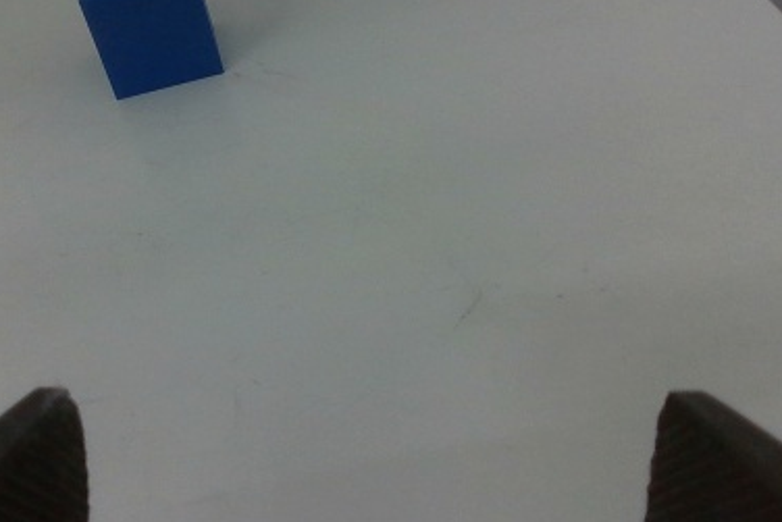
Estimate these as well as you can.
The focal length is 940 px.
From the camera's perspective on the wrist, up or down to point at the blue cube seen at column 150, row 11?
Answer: The answer is up.
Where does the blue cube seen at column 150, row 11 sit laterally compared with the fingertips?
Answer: Approximately 3 inches left.
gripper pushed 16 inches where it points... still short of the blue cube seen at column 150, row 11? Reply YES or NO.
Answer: NO
